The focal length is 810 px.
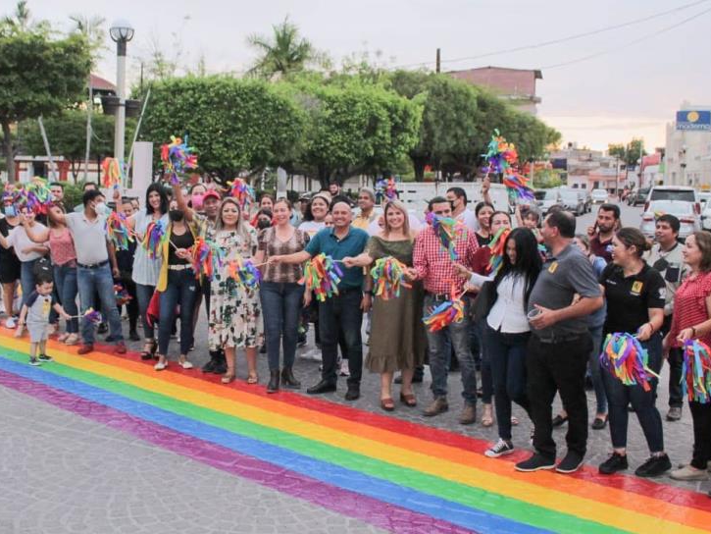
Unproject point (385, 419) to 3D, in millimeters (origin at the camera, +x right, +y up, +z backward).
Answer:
(244, -1232, -6569)

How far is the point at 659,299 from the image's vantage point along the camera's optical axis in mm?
5525

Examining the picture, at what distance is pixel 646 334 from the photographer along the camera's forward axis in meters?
5.36

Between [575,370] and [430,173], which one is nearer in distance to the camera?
[575,370]

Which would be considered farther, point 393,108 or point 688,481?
point 393,108

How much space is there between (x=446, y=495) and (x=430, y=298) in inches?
81.2

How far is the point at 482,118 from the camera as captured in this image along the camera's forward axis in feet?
163

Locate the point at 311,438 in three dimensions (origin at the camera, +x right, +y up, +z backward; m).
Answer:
(-0.33, -1.26, -5.98)

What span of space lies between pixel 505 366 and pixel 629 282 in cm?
101

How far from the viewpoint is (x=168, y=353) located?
8802 millimetres

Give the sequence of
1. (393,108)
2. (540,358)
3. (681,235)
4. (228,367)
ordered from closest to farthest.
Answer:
(540,358) < (228,367) < (681,235) < (393,108)

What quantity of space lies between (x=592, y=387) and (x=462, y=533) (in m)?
3.68

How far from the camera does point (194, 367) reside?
8121 millimetres

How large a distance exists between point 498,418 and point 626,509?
114 centimetres

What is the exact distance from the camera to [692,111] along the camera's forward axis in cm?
5408

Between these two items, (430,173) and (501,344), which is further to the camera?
(430,173)

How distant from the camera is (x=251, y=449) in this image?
569cm

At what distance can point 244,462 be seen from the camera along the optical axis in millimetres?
5402

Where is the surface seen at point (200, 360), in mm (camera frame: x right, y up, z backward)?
(-1640, -991, -8503)

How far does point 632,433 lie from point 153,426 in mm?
3687

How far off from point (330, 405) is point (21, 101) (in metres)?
18.4

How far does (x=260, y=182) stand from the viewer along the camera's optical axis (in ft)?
128

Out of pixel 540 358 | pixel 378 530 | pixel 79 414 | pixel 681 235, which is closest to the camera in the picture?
pixel 378 530
